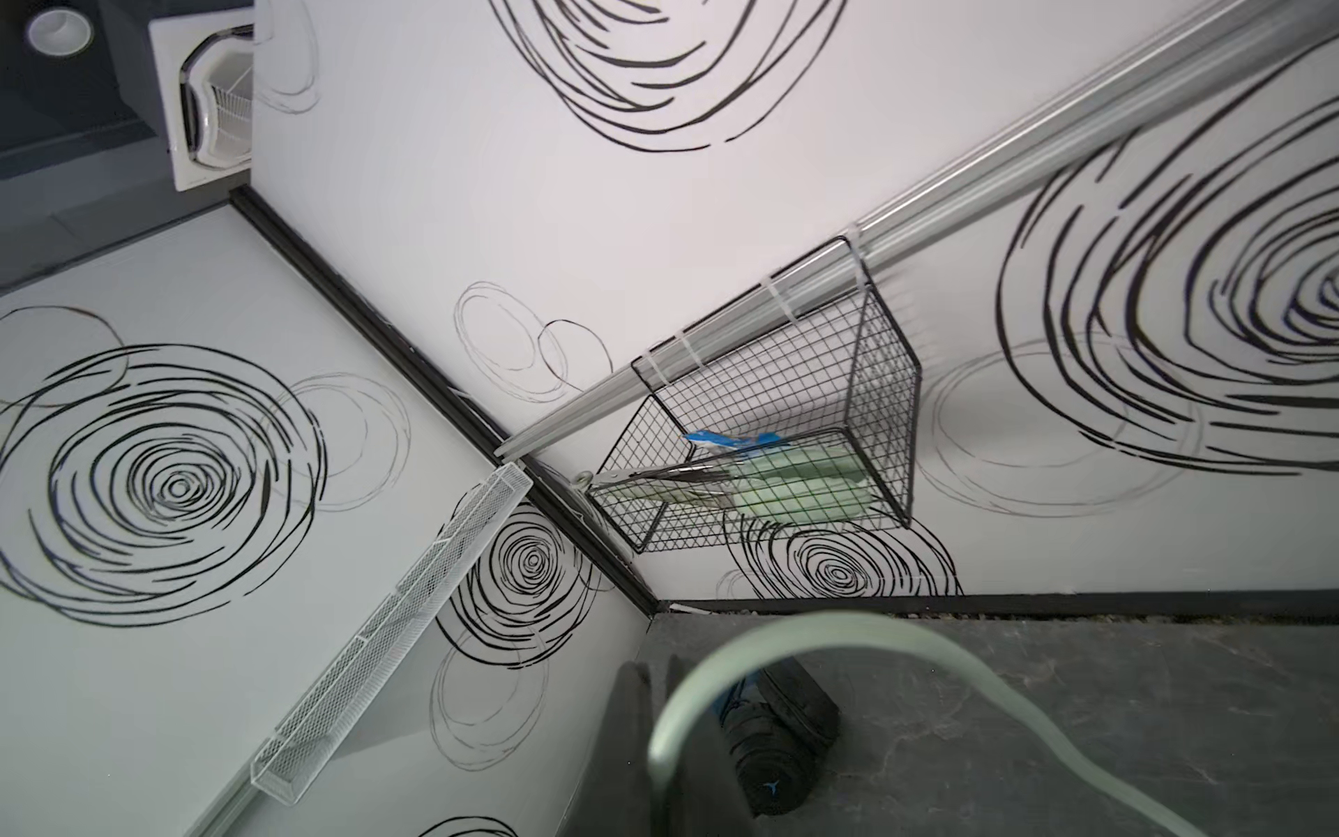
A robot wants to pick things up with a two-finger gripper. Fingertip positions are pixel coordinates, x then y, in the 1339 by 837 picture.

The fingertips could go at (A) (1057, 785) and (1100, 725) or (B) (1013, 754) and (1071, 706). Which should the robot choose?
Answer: B

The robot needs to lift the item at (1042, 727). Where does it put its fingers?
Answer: [[1020, 741], [1050, 707]]

